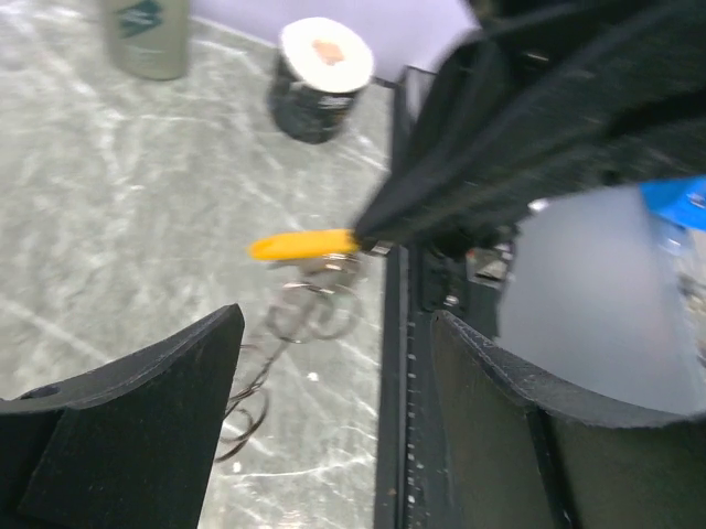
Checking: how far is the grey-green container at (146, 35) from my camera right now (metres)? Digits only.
0.434

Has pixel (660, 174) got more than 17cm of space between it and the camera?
no

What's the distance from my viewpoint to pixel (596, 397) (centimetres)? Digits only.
7.9

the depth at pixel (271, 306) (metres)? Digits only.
0.446

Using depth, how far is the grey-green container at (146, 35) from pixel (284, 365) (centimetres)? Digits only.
36.2

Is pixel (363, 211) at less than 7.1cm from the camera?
no

